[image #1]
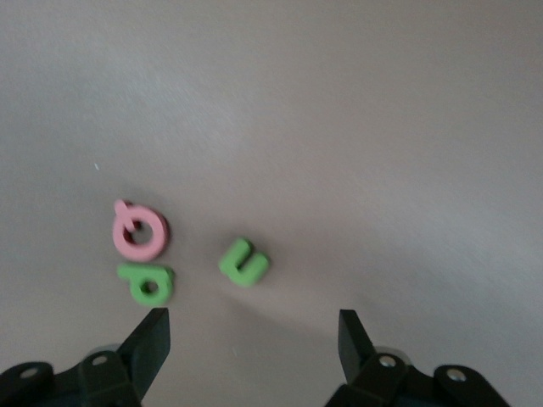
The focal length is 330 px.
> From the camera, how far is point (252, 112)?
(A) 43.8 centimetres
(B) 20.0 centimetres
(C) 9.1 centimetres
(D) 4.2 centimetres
B
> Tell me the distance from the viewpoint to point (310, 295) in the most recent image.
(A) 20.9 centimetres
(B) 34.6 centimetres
A
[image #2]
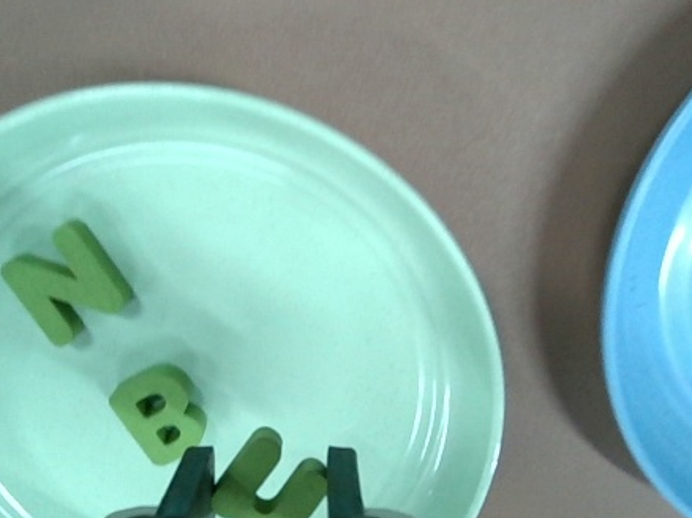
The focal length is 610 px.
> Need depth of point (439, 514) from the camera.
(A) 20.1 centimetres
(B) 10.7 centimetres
A
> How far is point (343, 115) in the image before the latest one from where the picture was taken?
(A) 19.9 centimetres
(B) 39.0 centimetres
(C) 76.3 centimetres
A
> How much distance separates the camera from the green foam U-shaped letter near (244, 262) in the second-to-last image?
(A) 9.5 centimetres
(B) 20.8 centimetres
B
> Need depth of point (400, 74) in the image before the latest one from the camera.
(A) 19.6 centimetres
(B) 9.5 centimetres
A
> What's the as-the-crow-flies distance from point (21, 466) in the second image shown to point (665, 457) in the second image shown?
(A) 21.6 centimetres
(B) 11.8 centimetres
A
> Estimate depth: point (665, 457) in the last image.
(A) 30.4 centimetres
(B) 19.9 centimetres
B
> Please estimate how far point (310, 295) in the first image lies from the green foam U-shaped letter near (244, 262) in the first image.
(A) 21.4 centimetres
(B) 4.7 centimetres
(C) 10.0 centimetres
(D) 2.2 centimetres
B
